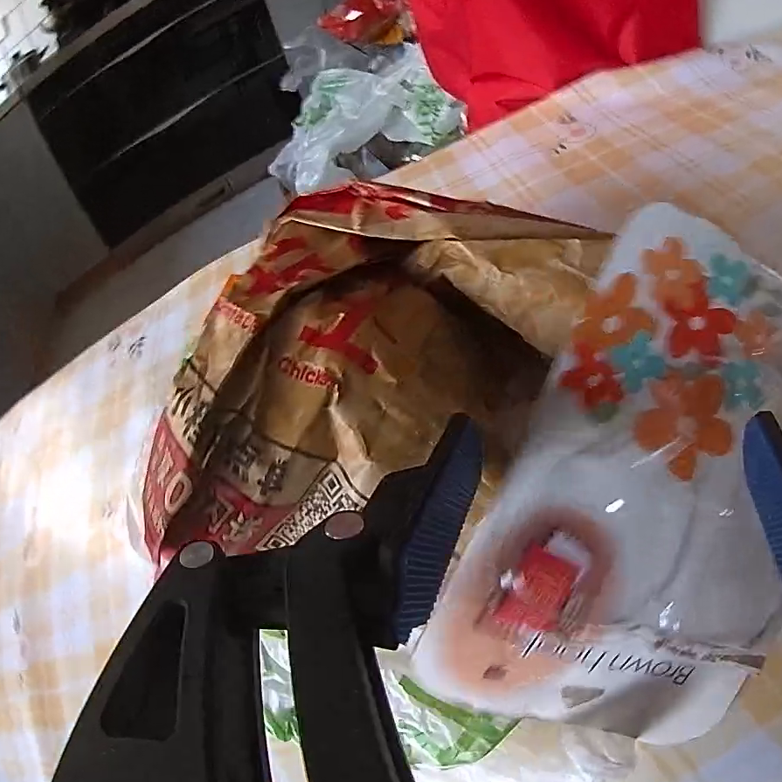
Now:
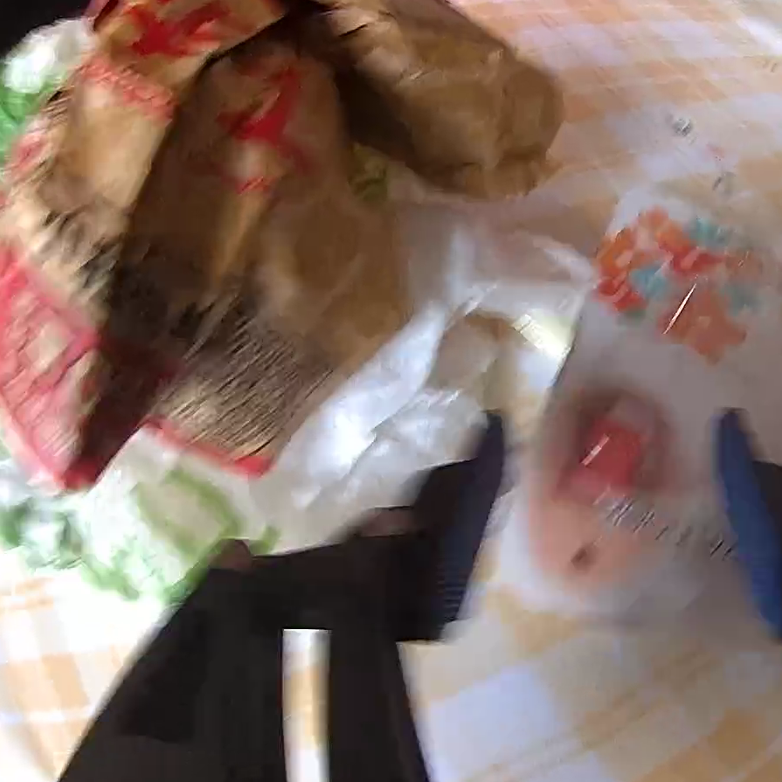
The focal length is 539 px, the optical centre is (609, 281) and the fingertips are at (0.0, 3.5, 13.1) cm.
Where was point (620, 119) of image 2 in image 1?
[753, 229]
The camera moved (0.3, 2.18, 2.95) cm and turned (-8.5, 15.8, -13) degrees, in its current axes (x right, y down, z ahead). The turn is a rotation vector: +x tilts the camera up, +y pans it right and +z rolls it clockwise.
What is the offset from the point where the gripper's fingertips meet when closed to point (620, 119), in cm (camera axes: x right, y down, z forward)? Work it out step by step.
Match in image 1: (753, 229)
Lens distortion: too large to triangulate
Depth: about 29.4 cm
Right of the camera: about 0.7 cm
Down from the camera: about -9.2 cm
From the fingertips = (right, down, depth) - fingertips = (0.7, -9.2, 29.4) - (0.0, 3.5, 13.1) = (0.7, -12.7, 16.3) cm
Between the fingers? no
